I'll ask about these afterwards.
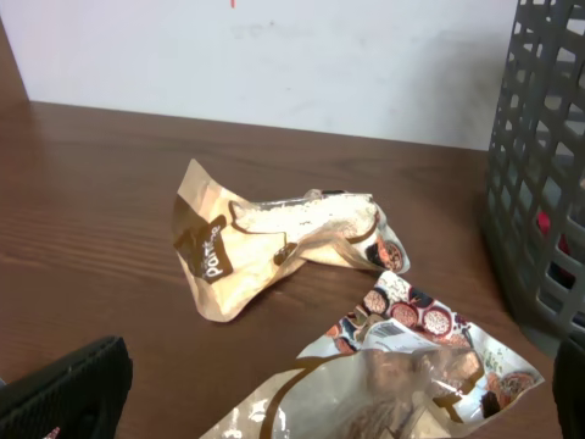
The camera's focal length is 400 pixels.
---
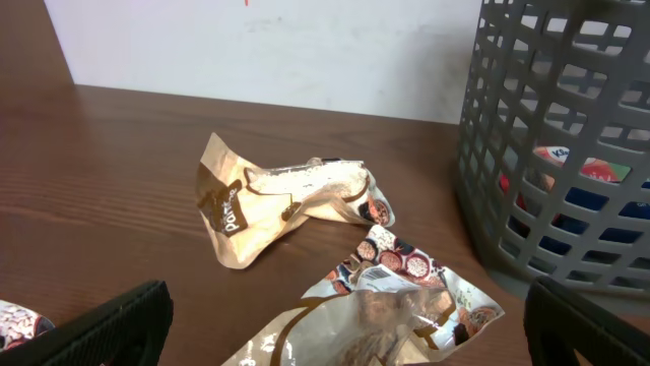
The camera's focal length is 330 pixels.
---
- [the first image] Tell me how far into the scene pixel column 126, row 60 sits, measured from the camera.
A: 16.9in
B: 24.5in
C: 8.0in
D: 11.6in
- B
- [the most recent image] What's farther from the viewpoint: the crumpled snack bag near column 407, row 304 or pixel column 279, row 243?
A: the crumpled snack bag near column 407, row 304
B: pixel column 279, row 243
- B
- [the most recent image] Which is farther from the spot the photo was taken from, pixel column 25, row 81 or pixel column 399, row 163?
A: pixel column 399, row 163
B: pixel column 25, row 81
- B
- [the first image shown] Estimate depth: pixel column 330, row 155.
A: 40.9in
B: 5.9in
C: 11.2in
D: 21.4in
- D
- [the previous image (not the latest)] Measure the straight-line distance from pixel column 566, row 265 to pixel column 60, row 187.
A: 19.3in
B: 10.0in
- A
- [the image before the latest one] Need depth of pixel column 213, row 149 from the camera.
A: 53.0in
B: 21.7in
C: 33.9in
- B
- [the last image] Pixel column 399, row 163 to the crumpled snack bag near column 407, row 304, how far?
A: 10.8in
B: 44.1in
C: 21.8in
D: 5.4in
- A
